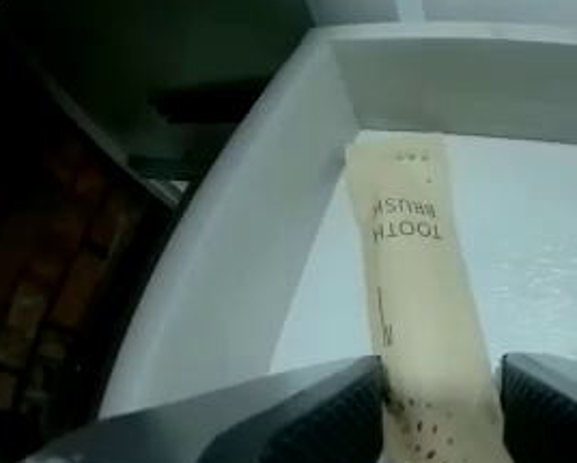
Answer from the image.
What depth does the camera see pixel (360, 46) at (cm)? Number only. 13.4
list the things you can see cream toothbrush packet, white tray, gripper fingers, dark brick-like surface
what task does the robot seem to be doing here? picking or placing a packet in a white tray
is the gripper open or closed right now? open, fingers either side of the packet
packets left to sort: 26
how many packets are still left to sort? There are 26 packets left to sort.
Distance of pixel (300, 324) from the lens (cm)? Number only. 14.8
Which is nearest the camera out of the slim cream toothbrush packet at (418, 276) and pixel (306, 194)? slim cream toothbrush packet at (418, 276)
